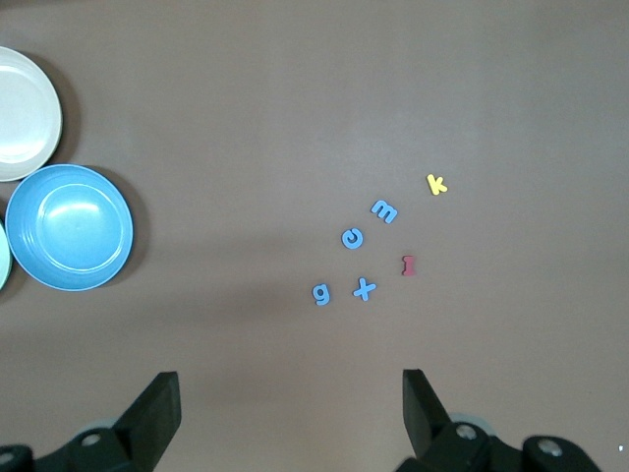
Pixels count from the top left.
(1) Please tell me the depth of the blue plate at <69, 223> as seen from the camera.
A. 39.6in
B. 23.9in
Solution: B.
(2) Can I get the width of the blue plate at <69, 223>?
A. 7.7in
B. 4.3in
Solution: A.
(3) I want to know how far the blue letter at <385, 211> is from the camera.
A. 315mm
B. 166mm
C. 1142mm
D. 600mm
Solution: D.
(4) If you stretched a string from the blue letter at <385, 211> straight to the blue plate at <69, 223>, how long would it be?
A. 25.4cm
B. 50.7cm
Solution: B.
